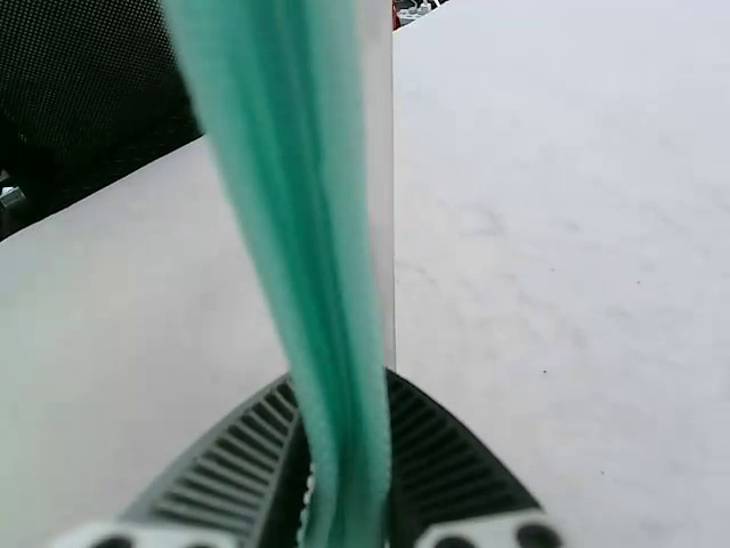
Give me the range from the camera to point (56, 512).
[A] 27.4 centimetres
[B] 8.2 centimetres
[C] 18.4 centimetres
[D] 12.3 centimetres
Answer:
[A] 27.4 centimetres
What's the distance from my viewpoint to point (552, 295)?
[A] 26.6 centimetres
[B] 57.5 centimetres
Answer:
[A] 26.6 centimetres
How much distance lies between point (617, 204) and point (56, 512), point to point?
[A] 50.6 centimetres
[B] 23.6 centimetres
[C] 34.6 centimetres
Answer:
[C] 34.6 centimetres
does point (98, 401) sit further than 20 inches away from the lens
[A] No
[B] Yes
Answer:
[A] No
